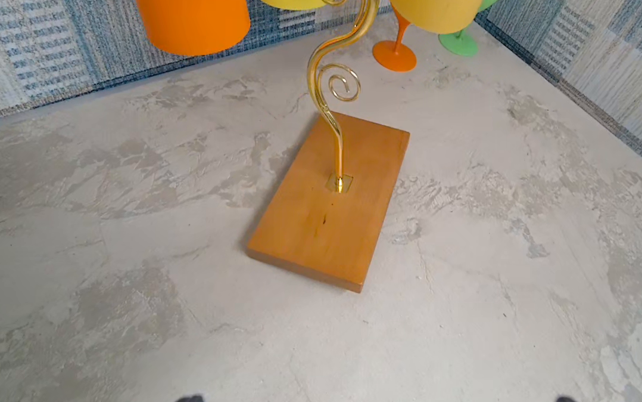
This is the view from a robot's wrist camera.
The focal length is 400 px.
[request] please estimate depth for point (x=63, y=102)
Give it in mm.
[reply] Around 511 millimetres.
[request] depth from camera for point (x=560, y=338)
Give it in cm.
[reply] Around 40.8 centimetres.
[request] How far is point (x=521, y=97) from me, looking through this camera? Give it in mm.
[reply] Around 640 millimetres.
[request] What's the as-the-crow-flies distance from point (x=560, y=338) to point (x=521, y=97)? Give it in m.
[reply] Around 0.392 metres.
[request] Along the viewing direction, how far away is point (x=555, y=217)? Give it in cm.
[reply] Around 50.2 centimetres.
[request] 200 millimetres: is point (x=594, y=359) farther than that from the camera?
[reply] Yes.
